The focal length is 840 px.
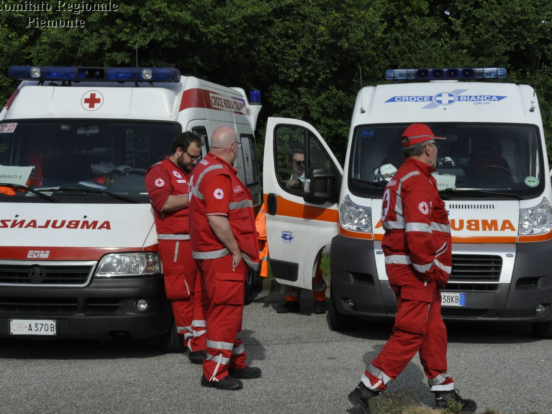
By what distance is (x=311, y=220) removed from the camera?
883 centimetres

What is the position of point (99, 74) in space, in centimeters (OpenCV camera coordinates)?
(-175, -132, 839)

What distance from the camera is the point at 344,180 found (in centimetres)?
832

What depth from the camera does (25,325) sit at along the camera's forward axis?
6770 millimetres

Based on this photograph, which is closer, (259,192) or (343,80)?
(259,192)

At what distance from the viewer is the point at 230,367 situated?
6.53m

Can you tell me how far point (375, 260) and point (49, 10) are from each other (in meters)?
14.2

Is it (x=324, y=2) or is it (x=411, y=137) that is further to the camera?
(x=324, y=2)

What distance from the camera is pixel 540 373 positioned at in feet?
22.3

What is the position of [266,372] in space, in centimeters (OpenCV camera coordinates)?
(-8, 133, 676)

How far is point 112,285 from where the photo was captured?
6737 millimetres

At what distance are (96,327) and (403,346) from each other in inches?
105

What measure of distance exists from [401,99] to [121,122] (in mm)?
2858

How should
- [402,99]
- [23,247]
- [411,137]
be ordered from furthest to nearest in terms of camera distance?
[402,99] > [23,247] > [411,137]

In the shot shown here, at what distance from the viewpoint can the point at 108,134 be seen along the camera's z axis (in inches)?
313

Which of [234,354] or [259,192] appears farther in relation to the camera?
[259,192]

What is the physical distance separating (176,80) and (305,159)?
1548 millimetres

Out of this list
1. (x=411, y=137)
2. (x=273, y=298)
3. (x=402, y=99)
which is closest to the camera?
(x=411, y=137)

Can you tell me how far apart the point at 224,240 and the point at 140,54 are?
50.2ft

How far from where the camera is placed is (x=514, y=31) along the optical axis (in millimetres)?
22880

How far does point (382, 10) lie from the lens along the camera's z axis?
2214 centimetres

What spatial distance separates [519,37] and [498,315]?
1705 centimetres

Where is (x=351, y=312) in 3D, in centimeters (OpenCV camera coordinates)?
(70, 98, 784)
